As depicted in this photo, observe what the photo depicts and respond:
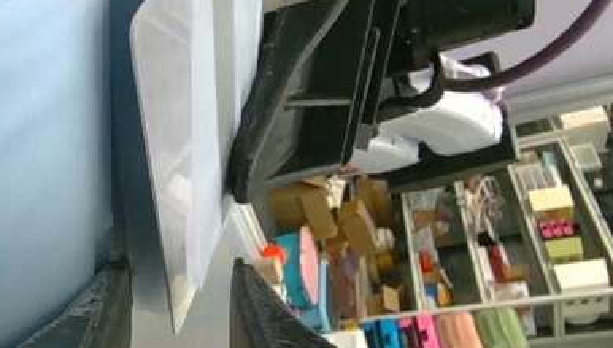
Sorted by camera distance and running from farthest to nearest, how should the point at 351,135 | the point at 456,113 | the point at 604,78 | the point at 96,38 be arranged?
the point at 604,78 → the point at 456,113 → the point at 351,135 → the point at 96,38

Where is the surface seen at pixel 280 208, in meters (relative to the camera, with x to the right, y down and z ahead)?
(-0.180, 0.221, 4.346)

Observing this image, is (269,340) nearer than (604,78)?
Yes

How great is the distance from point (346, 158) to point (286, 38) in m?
0.063

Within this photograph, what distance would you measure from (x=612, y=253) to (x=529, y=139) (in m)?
1.077

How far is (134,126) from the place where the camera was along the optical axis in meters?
0.121

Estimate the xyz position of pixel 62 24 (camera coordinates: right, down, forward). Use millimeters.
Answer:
(-35, -21, 95)

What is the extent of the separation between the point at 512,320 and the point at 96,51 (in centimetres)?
446.7

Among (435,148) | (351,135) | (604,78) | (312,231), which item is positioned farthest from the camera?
(312,231)

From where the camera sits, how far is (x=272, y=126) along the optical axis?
0.184m

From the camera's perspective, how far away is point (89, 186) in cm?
11.6

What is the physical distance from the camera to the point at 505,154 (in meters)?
0.601

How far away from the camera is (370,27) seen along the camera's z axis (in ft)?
0.791

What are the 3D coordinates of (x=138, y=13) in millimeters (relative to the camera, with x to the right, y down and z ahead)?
(-26, -25, 106)

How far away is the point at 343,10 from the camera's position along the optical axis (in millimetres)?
230

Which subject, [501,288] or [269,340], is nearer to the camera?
[269,340]

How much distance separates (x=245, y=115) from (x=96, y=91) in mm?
68

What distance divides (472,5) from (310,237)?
4003mm

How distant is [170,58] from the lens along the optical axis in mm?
120

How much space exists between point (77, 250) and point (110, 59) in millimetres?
34

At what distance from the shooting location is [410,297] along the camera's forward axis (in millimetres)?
4674

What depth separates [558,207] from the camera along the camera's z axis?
4.829m
